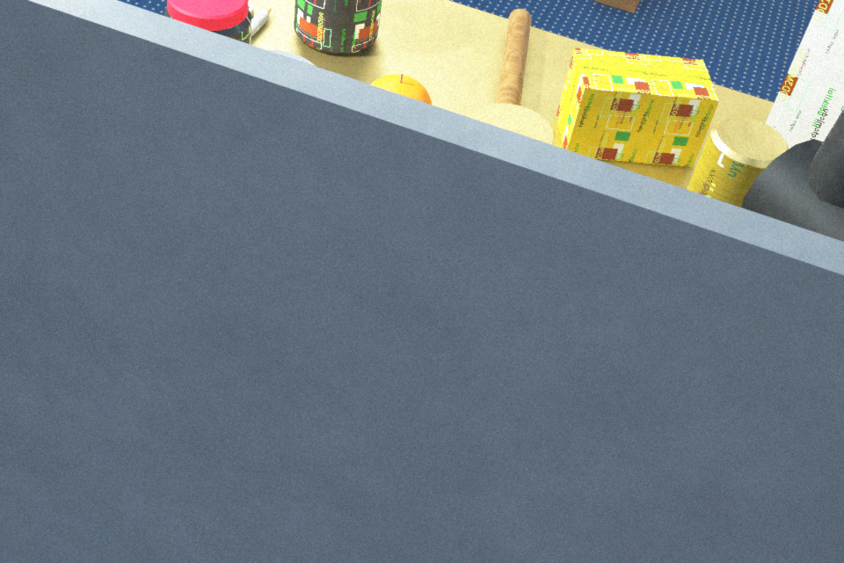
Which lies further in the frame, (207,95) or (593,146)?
(593,146)

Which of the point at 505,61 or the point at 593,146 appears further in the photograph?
the point at 505,61

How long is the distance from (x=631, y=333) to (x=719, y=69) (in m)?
2.578

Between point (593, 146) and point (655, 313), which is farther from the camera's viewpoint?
point (593, 146)

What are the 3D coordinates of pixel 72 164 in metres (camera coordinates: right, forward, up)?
(-0.167, 0.509, 0.056)

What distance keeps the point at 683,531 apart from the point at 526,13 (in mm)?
759

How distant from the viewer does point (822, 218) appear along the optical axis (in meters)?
0.669

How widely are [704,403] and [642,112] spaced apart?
57.5cm

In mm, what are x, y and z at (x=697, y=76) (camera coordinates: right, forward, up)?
(261, 1009, 195)

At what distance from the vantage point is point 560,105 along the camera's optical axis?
1.057 m

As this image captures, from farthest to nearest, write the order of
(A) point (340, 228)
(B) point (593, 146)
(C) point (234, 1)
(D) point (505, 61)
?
(D) point (505, 61) → (B) point (593, 146) → (C) point (234, 1) → (A) point (340, 228)

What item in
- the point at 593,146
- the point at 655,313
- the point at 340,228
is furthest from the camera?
the point at 593,146

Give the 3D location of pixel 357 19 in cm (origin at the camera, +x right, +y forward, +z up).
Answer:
(-6.5, 106.9, 26.3)

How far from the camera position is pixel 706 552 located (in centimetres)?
52.6

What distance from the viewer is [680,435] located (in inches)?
18.90

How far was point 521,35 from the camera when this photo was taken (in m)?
1.124

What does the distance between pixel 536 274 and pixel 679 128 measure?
60.7cm

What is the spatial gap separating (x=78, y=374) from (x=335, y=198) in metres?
0.249

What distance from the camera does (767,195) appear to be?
696mm

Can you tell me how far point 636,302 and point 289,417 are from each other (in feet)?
0.727

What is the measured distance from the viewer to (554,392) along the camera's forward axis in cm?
49.2

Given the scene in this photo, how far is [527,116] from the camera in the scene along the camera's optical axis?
2.940 ft

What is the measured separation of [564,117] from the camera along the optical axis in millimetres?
1036
